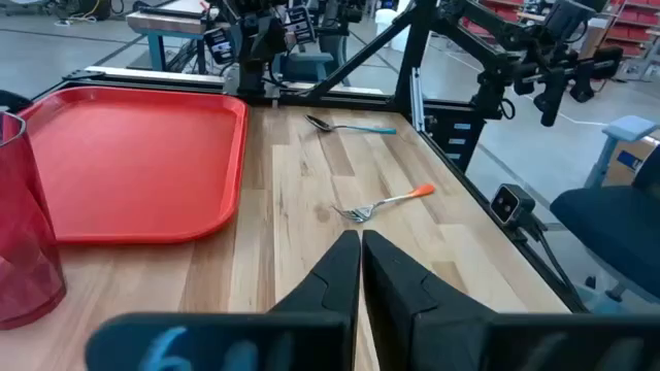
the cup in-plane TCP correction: 255mm left, 113mm down
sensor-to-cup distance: 270mm
